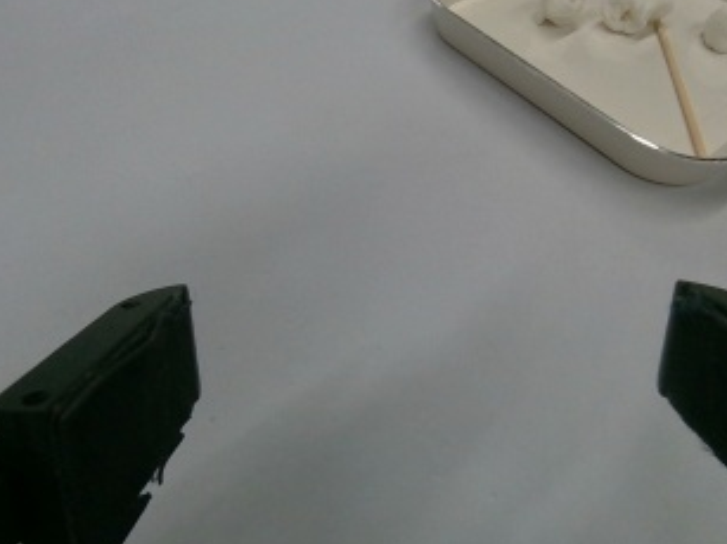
1. Depth-wise, the tray at [586, 124] or the point at [13, 69]: which comes first?
[A] the tray at [586, 124]
[B] the point at [13, 69]
[A] the tray at [586, 124]
2. What is the distance between the camera and the point at [455, 348]?
[A] 145 mm
[B] 251 mm
[A] 145 mm
3. Depth-wise, the point at [524, 452] or the point at [460, 102]: which comes first?
[A] the point at [524, 452]
[B] the point at [460, 102]
[A] the point at [524, 452]
4. Less than 400 mm from the camera: is that where the point at [474, 62] is?
[A] No
[B] Yes
[B] Yes
5. delta depth the point at [524, 91] vs the point at [150, 348]?
[A] 81 mm
[B] 53 mm
[C] 35 mm
[D] 123 mm
[D] 123 mm
6. Measure how far the point at [13, 69] and the tray at [586, 124] are from each other.
[A] 225 mm
[B] 431 mm
[C] 118 mm
[D] 824 mm
[A] 225 mm
7. In the actual world, the point at [150, 348] is how far from the point at [524, 91]?
[A] 116 mm
[B] 77 mm
[C] 175 mm
[C] 175 mm
